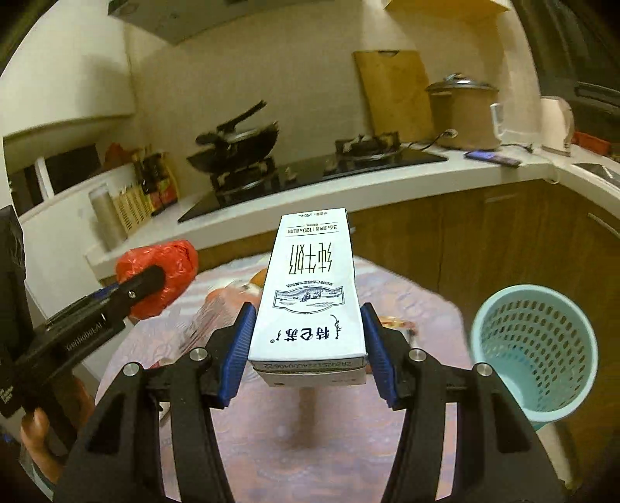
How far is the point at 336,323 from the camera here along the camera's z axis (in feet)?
0.34

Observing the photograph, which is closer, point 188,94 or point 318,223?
point 318,223

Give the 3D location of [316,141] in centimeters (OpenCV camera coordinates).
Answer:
(2.9, -46.5, 92.9)

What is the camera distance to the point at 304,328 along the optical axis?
0.10 m

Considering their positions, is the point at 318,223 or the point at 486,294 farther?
the point at 486,294

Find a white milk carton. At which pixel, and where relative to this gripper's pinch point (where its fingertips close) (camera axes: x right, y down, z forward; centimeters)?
[310, 294], offset (0.0, -1.5, -1.2)

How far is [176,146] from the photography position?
879 mm

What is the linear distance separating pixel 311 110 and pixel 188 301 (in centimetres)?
84.9

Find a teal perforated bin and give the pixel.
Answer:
(535, 348)

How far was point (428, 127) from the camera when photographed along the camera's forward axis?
83.5cm

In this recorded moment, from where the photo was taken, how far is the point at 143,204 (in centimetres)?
72.2

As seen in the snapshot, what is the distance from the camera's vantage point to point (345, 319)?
10.4 cm

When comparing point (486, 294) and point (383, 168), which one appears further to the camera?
point (486, 294)

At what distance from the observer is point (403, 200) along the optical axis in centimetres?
46.4

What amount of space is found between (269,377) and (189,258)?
0.12 m

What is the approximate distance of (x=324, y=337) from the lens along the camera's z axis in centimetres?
9.7

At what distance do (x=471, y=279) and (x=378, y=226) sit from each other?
38.6 centimetres

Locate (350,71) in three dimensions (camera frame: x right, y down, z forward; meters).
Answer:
(0.170, -0.754, 0.775)

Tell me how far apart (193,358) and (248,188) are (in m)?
0.64
